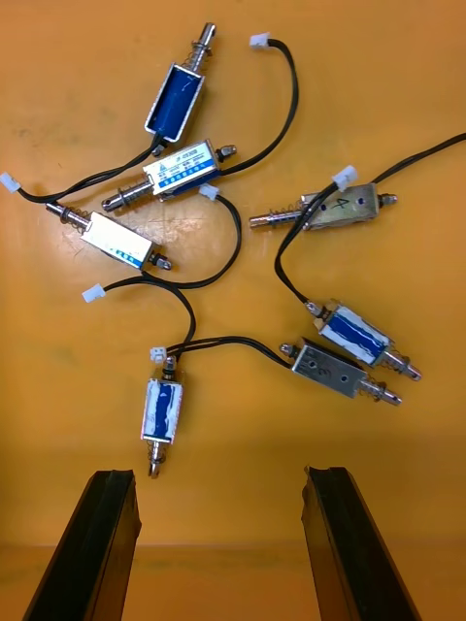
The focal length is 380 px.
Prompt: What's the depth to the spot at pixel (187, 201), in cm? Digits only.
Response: 17.4

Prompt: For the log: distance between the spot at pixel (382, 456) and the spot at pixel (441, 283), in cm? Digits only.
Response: 8.5

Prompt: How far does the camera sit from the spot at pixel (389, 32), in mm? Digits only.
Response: 163

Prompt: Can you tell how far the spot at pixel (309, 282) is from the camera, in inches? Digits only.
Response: 6.8

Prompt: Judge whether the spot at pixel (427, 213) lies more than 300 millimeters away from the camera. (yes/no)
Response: No

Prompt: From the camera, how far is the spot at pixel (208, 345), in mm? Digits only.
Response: 174

